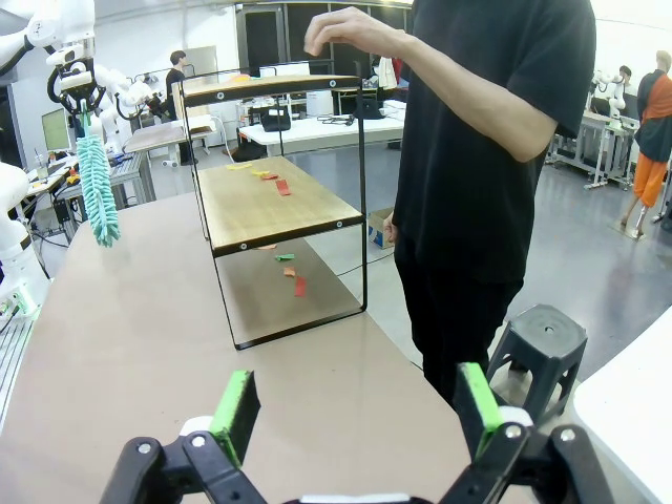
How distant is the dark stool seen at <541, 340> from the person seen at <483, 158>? 789 millimeters.
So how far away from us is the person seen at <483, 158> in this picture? 533 millimeters.
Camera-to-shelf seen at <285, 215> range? 520 millimeters.
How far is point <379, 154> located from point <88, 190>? 4179 millimeters.
